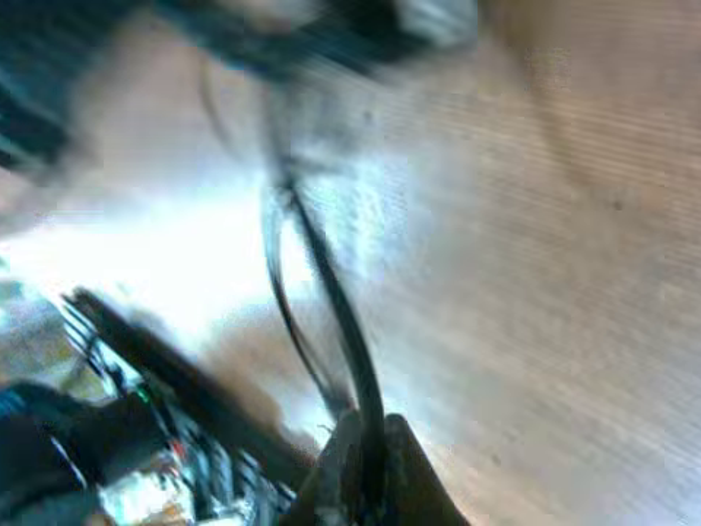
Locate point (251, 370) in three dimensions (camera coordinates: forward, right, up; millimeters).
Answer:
(341, -69, -76)

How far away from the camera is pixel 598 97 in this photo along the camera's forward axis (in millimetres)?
146

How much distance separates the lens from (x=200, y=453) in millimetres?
363

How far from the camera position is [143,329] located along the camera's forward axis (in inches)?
17.54

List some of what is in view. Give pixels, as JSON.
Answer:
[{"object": "cable strand", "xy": [338, 297]}]

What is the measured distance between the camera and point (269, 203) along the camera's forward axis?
0.27m

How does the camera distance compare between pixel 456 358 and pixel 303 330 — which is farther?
pixel 303 330

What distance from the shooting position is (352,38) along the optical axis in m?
0.20

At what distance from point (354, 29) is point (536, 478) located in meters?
0.21

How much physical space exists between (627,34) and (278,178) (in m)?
0.18

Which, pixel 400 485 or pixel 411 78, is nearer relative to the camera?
pixel 400 485

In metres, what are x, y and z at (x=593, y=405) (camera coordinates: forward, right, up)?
(0.178, 0.095, -0.055)

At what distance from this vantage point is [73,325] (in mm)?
517

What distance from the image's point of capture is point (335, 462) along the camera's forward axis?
0.07 metres

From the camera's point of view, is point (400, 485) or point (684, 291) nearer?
point (400, 485)

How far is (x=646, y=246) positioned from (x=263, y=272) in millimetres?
210

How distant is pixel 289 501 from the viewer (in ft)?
1.07

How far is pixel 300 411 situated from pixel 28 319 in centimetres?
257.4
